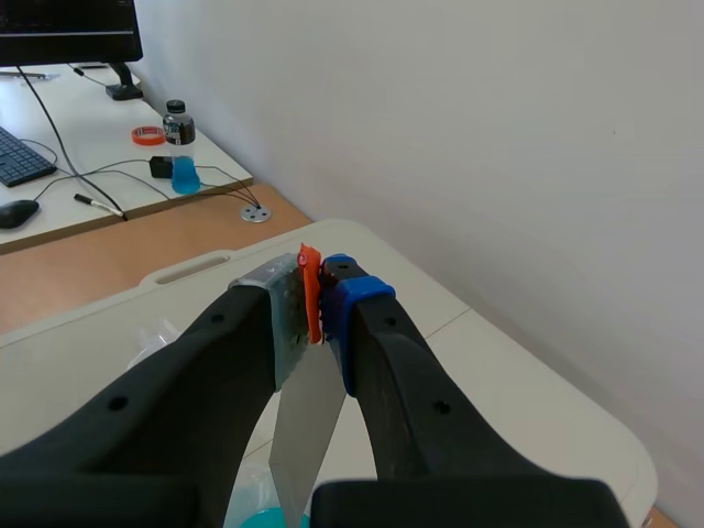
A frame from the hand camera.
distance from camera to the desk @ <100, 209>? I need it in centimeters.
98
Between the spot at pixel <683, 448> and the small bottle @ <182, 161>, which is further from where the shot was taken?
small bottle @ <182, 161>
How far is the spot at pixel <106, 114> from where the picture was taken? I need it in centimeters.
135
Checking: how far is the spot at pixel <331, 95> from my camera right now? I need it in centimeters.
86
Please tell me whether the spot at pixel <149, 138> or the spot at pixel <477, 337> is farther from the camera.
spot at pixel <149, 138>
So how far away from us is the spot at pixel <320, 296> in this picture? I need it in centimeters.
12
The desk @ <100, 209> and the small bottle @ <182, 161>: distance? I need it in centimeters.
22
